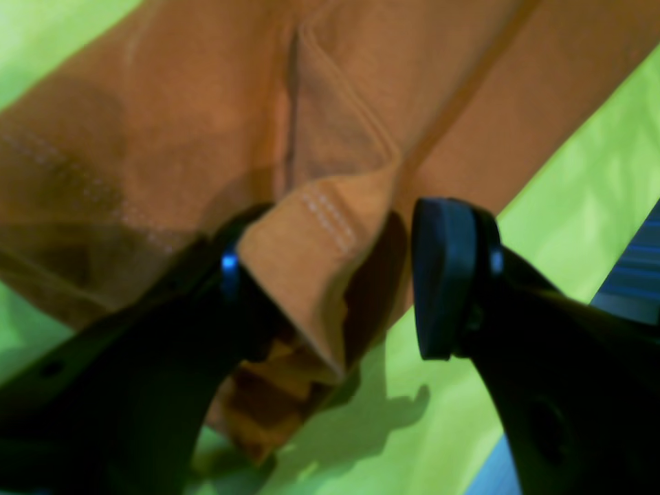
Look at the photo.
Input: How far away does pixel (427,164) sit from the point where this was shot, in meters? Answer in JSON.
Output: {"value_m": 0.144}
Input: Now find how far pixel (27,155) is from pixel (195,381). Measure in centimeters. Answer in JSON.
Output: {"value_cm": 6.8}
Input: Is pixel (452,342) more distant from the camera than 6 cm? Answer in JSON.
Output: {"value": true}
